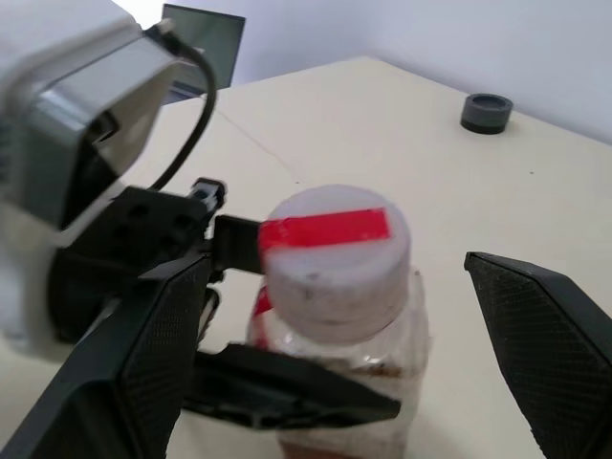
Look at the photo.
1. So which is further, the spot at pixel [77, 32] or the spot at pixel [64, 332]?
the spot at pixel [64, 332]
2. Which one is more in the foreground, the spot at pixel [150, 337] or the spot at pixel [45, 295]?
the spot at pixel [150, 337]
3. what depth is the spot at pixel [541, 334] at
roughly 7.2 cm
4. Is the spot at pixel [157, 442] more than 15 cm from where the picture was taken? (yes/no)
no
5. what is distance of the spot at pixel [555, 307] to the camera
roughly 6.8 cm
